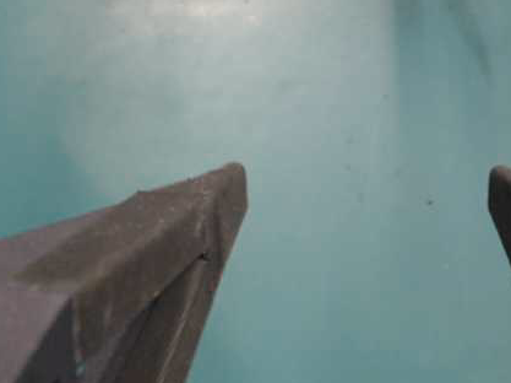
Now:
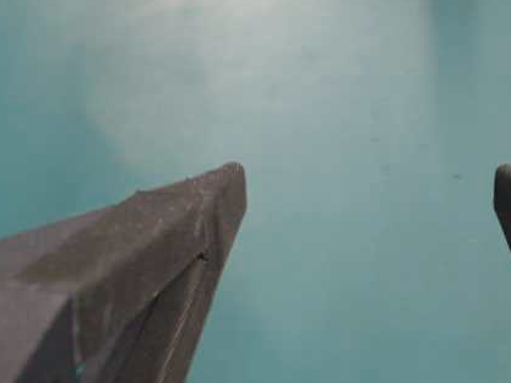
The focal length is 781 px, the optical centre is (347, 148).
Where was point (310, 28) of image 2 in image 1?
[287, 55]
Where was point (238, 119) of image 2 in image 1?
[216, 146]
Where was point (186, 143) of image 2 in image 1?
[165, 170]
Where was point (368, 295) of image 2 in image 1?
[346, 319]
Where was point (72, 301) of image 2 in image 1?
on the gripper
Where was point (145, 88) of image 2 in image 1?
[123, 117]
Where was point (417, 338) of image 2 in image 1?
[396, 361]
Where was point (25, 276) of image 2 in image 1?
on the gripper
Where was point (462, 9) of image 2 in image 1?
[437, 34]
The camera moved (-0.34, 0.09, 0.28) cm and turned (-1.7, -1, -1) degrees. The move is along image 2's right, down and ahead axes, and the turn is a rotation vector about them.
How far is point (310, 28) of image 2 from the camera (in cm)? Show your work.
Match in image 1: (287, 55)
Lens distortion: small
Without the rotation = (287, 55) rotated by (1.7, 1, 1) degrees = (302, 31)
Disparity in x = 302 - 310 = -8 px, too small to triangulate
Depth ≈ 33.5 cm
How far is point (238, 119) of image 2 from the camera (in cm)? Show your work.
Match in image 1: (216, 146)
Lens distortion: small
Without the rotation = (216, 146) rotated by (1.7, 1, 1) degrees = (230, 121)
Disparity in x = 230 - 238 = -8 px, too small to triangulate
Depth ≈ 31.1 cm
